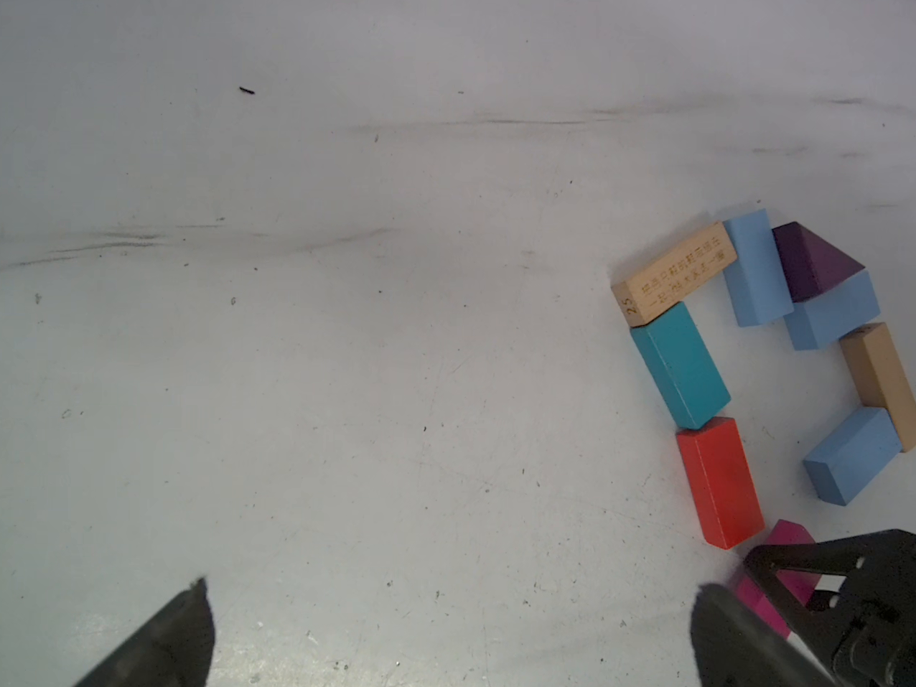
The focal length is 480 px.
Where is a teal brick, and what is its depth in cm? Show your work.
Pixel: (671, 344)
Edge pixels: (657, 318), (708, 420)
Span in the image = sqrt((708 - 657)^2 + (420 - 318)^2) = 114 px
Actual span ≈ 5.9 cm
Depth = focal length * actual span / span in the image = 480 * 5.9 / 114 = 24.8 cm
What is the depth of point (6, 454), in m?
0.19
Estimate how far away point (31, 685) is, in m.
0.18
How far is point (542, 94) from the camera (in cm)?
26.4
